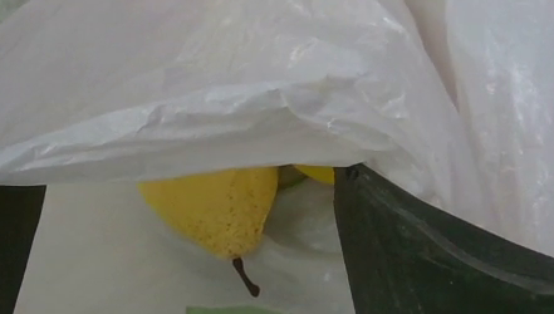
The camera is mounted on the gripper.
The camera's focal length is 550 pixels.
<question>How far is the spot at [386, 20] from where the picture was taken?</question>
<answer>About 14.8 cm.</answer>
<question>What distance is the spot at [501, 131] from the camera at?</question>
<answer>That's 16.9 cm.</answer>
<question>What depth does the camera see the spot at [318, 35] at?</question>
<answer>Roughly 14.6 cm from the viewpoint.</answer>
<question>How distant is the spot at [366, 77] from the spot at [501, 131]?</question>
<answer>They're about 5.7 cm apart.</answer>
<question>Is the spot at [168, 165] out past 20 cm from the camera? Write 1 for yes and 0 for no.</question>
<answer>0</answer>
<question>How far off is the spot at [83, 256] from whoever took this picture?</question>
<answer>Somewhere near 34.9 cm.</answer>
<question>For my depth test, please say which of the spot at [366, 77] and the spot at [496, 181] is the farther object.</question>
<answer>The spot at [496, 181] is deeper.</answer>
